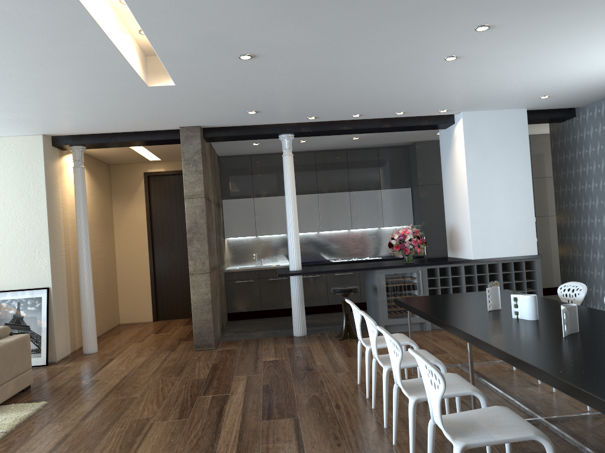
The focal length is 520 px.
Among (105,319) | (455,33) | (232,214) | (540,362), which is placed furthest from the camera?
(232,214)

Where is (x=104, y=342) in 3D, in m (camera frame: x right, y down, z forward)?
(-3.04, 1.78, 8.04)

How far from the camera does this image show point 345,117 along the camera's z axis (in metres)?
7.14

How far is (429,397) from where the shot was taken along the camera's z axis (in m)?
2.69

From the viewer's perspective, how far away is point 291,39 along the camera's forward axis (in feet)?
13.6

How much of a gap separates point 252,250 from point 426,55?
6.07 m

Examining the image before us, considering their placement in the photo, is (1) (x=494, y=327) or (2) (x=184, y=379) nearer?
(1) (x=494, y=327)

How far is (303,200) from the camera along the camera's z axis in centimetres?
979

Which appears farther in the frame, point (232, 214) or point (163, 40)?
point (232, 214)

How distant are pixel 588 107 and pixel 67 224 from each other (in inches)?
299

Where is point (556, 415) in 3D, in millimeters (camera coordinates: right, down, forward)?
(1864, 1388, 3840)

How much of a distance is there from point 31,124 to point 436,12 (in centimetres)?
494

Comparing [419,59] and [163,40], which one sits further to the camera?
[419,59]

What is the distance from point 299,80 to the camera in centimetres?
525

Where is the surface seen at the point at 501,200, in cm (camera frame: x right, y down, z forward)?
(277, -37, 729)

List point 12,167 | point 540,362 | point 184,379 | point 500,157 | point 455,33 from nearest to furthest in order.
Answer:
point 540,362 < point 455,33 < point 184,379 < point 12,167 < point 500,157

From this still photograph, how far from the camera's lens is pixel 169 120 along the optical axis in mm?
6596

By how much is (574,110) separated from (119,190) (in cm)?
777

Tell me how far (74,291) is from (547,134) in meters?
8.60

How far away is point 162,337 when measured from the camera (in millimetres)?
8102

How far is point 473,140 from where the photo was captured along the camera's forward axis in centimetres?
728

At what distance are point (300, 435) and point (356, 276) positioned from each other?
5.72 meters

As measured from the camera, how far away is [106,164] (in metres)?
9.62
